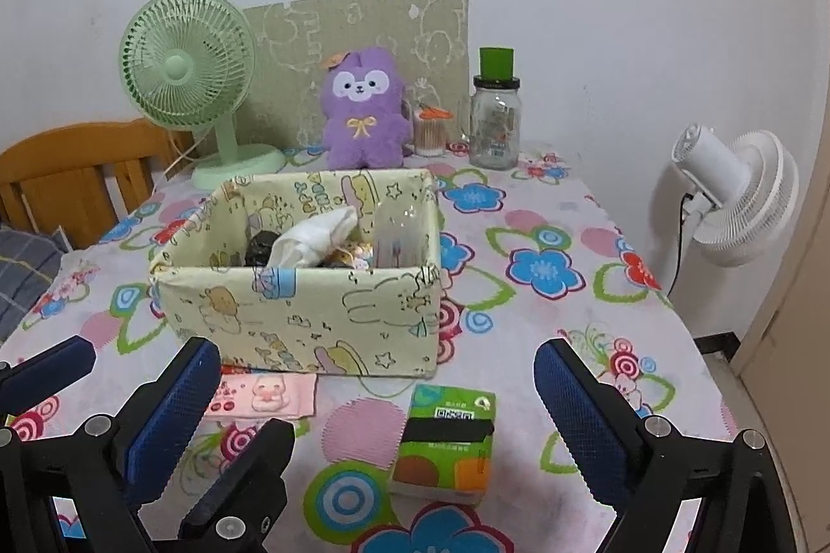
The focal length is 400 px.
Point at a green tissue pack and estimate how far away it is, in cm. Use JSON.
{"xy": [446, 442], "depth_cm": 19.7}
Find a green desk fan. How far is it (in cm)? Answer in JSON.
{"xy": [190, 77], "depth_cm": 46.9}
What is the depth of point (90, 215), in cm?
84.1
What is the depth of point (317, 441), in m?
0.228
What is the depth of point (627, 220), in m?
0.755
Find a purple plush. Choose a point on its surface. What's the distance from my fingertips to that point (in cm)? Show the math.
Where the fingertips would meet: at (379, 340), depth ≈ 12.9 cm
Purple plush: at (360, 109), depth ≈ 58.5 cm
Ahead = object depth − fingertip depth = 58.5 − 12.9 = 45.6 cm
Right of the fingertips ≈ -2.5 cm
Down from the fingertips ≈ -22.3 cm
Total distance = √(ahead² + right² + down²) = √(45.6² + (-2.5)² + (-22.3)²) = 50.8 cm
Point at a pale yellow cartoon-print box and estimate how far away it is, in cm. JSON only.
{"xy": [302, 317], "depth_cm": 23.9}
